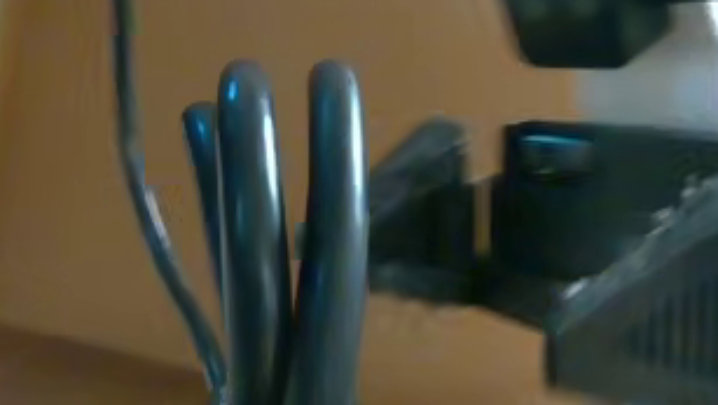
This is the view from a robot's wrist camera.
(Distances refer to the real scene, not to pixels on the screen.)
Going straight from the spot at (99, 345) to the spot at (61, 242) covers 6 inches.
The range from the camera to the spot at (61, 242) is 39 inches.
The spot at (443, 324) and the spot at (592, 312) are 31 inches apart.
